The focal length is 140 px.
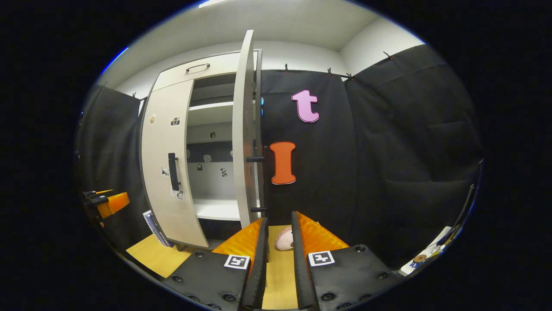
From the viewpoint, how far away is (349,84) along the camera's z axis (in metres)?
0.887

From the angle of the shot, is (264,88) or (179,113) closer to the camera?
(179,113)

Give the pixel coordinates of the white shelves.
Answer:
(216, 209)

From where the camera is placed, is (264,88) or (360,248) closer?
(360,248)

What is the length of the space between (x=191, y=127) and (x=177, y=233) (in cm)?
62.4

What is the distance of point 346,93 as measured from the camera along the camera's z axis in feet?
2.931

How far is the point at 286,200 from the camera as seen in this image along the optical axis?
2.897ft

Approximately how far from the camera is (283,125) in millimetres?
857

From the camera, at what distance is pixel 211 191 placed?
71.7 cm

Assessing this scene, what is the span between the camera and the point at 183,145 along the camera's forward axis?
1.108 ft

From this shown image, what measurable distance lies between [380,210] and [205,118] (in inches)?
46.63

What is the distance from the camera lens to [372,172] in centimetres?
77.4

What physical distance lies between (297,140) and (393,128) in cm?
64.1

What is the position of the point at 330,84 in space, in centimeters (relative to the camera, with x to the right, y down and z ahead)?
(42.7, -67.5, 89.5)

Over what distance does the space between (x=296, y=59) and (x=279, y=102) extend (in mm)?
769

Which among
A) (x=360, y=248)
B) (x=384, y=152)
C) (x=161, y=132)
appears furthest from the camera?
(x=384, y=152)

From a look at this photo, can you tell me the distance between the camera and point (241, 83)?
19.2 centimetres

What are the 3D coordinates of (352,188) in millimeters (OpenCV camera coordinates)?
(575, 253, 919)
